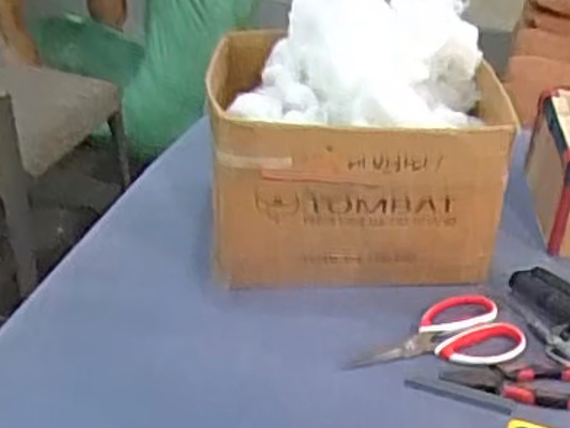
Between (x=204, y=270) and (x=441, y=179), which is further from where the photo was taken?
(x=204, y=270)

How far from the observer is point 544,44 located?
93.72 inches

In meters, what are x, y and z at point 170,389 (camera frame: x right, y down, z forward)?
(-0.102, 0.159, 0.766)

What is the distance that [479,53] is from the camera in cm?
90.4

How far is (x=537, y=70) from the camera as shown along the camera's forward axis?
222.6cm

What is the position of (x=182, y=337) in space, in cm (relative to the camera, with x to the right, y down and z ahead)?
(-10.0, 12.2, 83.5)

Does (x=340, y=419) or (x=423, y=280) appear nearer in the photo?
(x=340, y=419)

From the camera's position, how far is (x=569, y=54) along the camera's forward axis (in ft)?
7.542

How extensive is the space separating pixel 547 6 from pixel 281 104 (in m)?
1.851

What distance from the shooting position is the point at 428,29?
37.59 inches

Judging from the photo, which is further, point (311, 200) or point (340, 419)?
point (311, 200)

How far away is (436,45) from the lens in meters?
0.979

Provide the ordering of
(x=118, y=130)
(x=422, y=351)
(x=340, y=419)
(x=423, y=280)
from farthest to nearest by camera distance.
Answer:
(x=118, y=130), (x=423, y=280), (x=422, y=351), (x=340, y=419)

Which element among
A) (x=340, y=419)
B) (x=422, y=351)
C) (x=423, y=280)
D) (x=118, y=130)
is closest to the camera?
(x=340, y=419)

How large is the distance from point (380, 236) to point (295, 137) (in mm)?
149

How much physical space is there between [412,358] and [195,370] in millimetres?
207

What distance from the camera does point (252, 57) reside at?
3.356 feet

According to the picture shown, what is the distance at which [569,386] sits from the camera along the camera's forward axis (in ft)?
2.530

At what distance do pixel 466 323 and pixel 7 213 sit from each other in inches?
56.31

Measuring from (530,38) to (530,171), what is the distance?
1.548 m

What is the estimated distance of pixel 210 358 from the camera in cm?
80.3

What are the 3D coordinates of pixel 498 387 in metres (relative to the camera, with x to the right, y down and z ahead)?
(0.200, 0.163, 0.764)

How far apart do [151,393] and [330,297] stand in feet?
0.736
